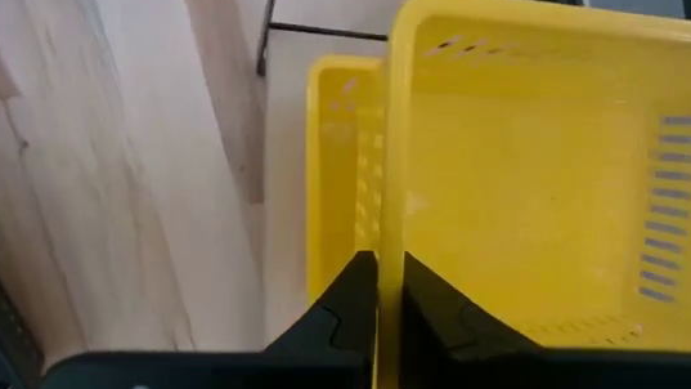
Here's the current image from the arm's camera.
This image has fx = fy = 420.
[request] Please report the distance between the lens and point (342, 75).
[reply] Roughly 15.1 cm
[request] Depth check: is point (651, 211) in front of point (430, 134) from the camera's point of view?
[reply] No
[request] How far apart, point to point, are point (651, 211) and point (387, 280)?
[reply] Roughly 16.5 cm
[request] What's the z-distance of point (175, 22) from the camera?
[reply] Roughly 22.5 cm
[request] How much further away from here is point (387, 280) than point (488, 362)?
[reply] Roughly 3.6 cm
